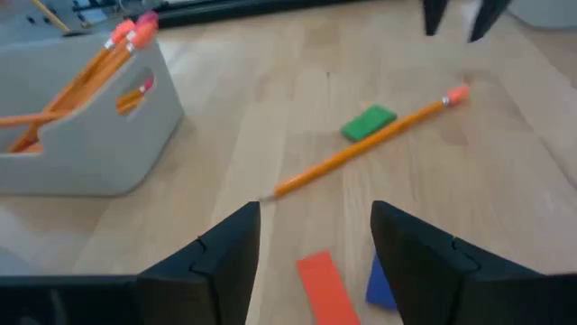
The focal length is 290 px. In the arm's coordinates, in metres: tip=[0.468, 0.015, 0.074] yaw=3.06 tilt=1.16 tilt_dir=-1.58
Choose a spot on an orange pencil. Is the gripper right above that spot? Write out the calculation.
Orange pencil: pixel (457, 94)
Where the gripper would land: (329, 291)
Error right in the image: about 0.125 m
Error up in the image: about 0.158 m
Image right, in the arm's axes = (cos(yaw), sin(yaw)) = (cos(3.06), sin(3.06)) = (-0.997, 0.082)
Image up, in the arm's axes = (-sin(yaw), cos(yaw)) = (-0.082, -0.997)
Move = error right * image right + error up * image up = 0.125 * (-0.997, 0.082) + 0.158 * (-0.082, -0.997) = (-0.138, -0.147) m
Goal = tip + move = (0.468, 0.015) + (-0.138, -0.147) = (0.330, -0.132) m
Length of the move = sqrt((-0.138)^2 + (-0.147)^2) = 0.202 m
Lined up (within 0.02 m)? 0.202 >= 0.02, so no
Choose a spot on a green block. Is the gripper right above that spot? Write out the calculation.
Green block: pixel (377, 116)
Where the gripper would land: (329, 291)
Error right in the image: about 0.053 m
Error up in the image: about 0.140 m
Image right, in the arm's axes = (cos(yaw), sin(yaw)) = (cos(3.06), sin(3.06)) = (-0.997, 0.082)
Image up, in the arm's axes = (-sin(yaw), cos(yaw)) = (-0.082, -0.997)
Move = error right * image right + error up * image up = 0.053 * (-0.997, 0.082) + 0.140 * (-0.082, -0.997) = (-0.064, -0.135) m
Goal = tip + move = (0.468, 0.015) + (-0.064, -0.135) = (0.404, -0.120) m
Length of the move = sqrt((-0.064)^2 + (-0.135)^2) = 0.149 m
Lined up (within 0.02 m)? 0.149 >= 0.02, so no
